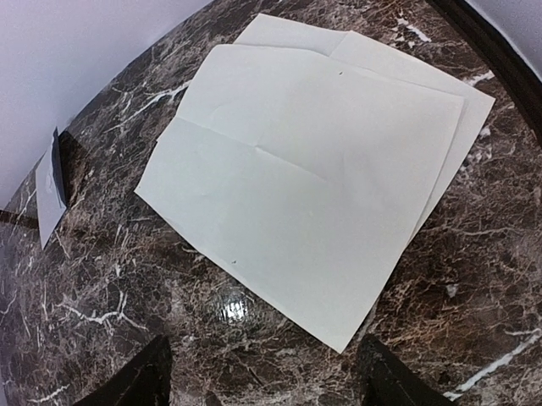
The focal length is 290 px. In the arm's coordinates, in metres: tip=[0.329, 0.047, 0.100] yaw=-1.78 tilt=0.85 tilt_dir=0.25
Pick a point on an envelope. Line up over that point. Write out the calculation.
Envelope: at (294, 165)
Spot straight below the gripper: (329, 322)
Offset right in the picture ~ -0.019 m
Offset up in the picture ~ 0.110 m
Picture right, in the arm's axes = (cos(yaw), sin(yaw)) = (cos(-1.78), sin(-1.78)) = (-0.208, -0.978)
Picture up, in the arm's axes = (-sin(yaw), cos(yaw)) = (0.978, -0.208)
Move = offset right * picture right + offset up * picture up = -0.019 * (-0.208, -0.978) + 0.110 * (0.978, -0.208) = (0.112, -0.004) m
New position = tip + move = (0.329, 0.047) + (0.112, -0.004) = (0.441, 0.043) m
Distance to move = sqrt(0.112**2 + (-0.004)**2) = 0.112 m
Lined up already (within 0.02 m)? 0.112 >= 0.02, so no
